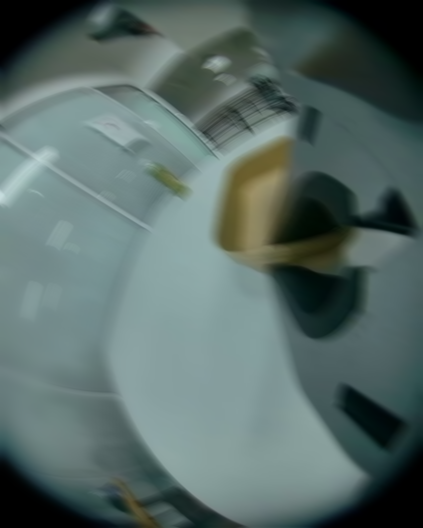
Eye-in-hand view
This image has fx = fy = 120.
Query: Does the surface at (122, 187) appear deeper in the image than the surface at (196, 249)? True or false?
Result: True.
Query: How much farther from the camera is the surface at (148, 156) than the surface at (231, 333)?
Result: 74.0 centimetres.
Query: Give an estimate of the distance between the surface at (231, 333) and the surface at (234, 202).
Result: 15.8 centimetres.
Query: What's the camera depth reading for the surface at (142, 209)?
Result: 79.6 centimetres.
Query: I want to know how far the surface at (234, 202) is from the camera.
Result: 15.2 centimetres.
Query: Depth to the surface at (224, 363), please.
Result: 11.3 centimetres.
